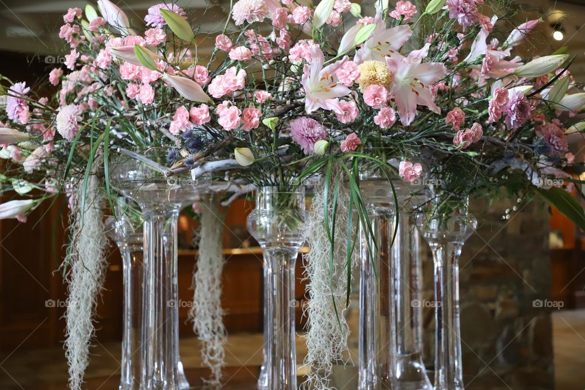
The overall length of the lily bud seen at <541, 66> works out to eleven centimetres.
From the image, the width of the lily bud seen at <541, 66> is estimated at three centimetres.
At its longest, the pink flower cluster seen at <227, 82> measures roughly eight centimetres.
